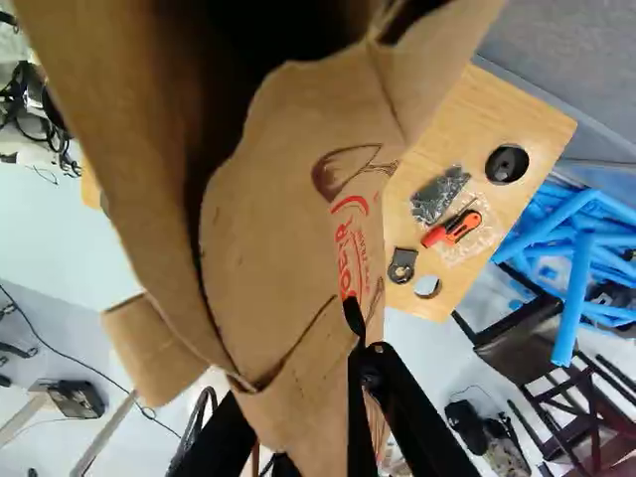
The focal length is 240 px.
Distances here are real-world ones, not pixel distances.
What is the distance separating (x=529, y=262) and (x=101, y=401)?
10.014 feet

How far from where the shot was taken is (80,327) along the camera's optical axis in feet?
5.009

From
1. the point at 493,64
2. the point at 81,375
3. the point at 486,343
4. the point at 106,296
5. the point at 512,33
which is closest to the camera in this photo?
the point at 512,33

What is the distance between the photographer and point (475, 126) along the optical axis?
1.692ft

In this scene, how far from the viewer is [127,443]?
1896 mm

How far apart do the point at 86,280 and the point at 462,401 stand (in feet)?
8.682

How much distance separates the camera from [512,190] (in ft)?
1.849

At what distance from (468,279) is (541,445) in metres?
1.745

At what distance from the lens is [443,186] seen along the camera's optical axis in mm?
560

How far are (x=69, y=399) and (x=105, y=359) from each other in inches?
19.71

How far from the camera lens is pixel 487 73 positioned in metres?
0.472

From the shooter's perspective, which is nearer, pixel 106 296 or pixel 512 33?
pixel 512 33

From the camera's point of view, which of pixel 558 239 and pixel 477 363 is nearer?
pixel 558 239

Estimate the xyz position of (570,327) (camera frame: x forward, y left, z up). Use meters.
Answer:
(0.910, -0.959, -0.315)

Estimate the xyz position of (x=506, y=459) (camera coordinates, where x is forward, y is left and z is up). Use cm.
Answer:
(159.4, -124.7, -148.0)

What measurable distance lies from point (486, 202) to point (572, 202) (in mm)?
882

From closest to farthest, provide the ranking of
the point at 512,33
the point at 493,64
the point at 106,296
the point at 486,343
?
the point at 512,33 < the point at 493,64 < the point at 486,343 < the point at 106,296

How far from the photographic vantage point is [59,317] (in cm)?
149.9

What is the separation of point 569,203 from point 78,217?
96.04 inches

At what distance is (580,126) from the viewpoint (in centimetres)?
58.4

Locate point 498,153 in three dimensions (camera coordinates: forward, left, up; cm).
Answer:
(52.3, -37.9, 20.9)

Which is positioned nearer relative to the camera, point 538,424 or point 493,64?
point 493,64

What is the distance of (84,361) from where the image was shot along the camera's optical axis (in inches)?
64.48
